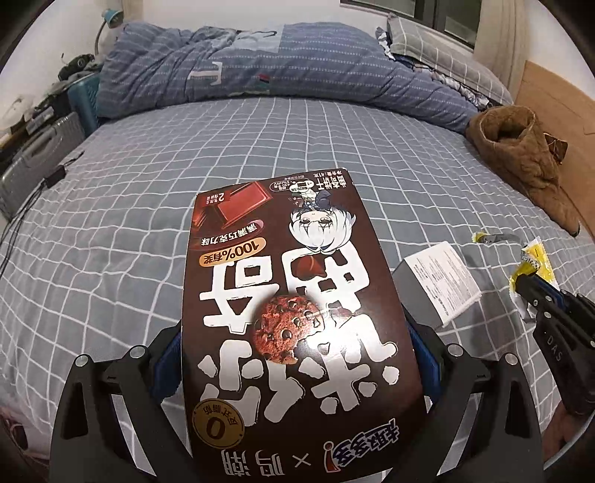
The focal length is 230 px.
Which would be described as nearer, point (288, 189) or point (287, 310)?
point (287, 310)

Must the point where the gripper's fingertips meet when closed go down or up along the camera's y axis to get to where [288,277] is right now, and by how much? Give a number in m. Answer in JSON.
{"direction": "up", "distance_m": 0.022}

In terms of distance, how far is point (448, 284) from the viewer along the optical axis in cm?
16.7

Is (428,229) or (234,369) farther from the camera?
(428,229)

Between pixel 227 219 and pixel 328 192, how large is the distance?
0.052 m

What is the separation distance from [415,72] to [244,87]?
23.38 inches

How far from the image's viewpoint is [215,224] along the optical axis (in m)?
0.106

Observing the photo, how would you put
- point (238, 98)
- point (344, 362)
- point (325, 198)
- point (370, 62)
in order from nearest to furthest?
point (344, 362)
point (325, 198)
point (370, 62)
point (238, 98)

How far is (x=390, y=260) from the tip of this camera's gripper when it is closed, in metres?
0.140

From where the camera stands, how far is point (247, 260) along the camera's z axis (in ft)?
0.306

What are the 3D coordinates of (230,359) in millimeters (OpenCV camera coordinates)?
(-23, 41, 71)

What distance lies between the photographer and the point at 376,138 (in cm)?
46.3

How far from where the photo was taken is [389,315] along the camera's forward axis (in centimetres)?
7.7

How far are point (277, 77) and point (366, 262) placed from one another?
28.04 inches

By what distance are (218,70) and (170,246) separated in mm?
654

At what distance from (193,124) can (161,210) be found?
1.164 ft

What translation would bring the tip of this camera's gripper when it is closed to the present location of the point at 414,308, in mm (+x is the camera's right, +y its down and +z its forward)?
(106, 22, 48)

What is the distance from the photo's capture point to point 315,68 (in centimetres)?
54.0

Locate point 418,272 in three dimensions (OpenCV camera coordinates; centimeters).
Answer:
(10.4, 2.3, 17.4)

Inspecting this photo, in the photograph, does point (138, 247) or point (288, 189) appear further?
point (138, 247)

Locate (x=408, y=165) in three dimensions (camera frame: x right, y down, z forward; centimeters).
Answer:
(21.8, -15.4, 38.5)

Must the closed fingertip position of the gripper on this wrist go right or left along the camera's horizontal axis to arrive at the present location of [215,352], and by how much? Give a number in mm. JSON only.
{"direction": "left", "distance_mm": 29}

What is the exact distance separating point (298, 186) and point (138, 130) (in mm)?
663

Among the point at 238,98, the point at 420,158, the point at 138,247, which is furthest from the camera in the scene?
the point at 238,98

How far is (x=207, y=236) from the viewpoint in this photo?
102 millimetres

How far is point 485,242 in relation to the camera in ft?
0.808

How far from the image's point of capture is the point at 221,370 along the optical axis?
0.225 ft
